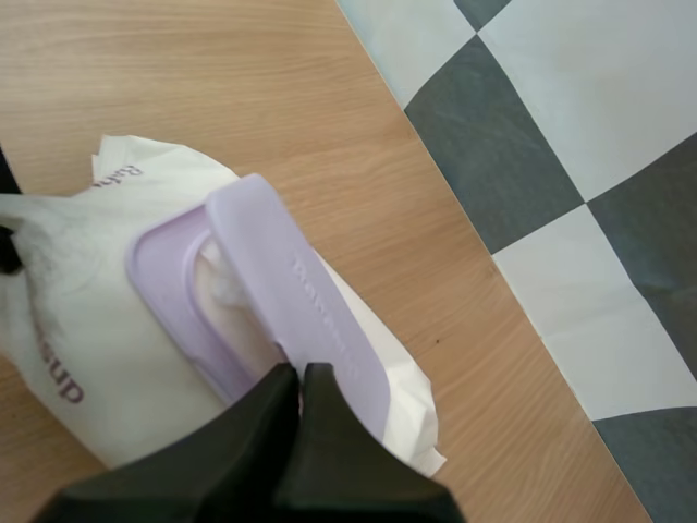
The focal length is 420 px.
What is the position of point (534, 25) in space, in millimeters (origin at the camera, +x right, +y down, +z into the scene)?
(126, -165, 287)

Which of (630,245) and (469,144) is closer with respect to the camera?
(630,245)

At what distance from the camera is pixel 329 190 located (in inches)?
11.63

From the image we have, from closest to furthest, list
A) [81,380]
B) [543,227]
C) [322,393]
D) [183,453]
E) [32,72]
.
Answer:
[183,453] < [322,393] < [81,380] < [32,72] < [543,227]

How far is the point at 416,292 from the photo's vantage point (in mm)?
296

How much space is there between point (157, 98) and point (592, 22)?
0.899ft

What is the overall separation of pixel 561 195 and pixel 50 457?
0.334 metres

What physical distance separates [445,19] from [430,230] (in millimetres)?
168

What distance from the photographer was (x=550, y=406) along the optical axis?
0.316 meters

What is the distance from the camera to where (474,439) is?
27.1cm

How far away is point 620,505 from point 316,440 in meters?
0.351

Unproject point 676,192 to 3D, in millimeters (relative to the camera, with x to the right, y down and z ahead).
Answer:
(192, -43, 245)

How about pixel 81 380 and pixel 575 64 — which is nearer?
pixel 81 380

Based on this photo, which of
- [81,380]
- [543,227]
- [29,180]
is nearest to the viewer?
[81,380]

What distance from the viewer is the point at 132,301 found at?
0.420 ft

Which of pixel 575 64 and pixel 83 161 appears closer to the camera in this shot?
pixel 83 161

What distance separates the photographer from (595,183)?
0.287 meters

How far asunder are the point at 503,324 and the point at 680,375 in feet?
0.380

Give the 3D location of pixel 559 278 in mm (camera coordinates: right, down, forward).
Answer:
(160, 10, 324)

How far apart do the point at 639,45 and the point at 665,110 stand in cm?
4.1

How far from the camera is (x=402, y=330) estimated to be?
10.94 inches

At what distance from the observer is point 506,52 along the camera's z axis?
0.306m

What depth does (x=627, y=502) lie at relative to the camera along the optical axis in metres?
0.317
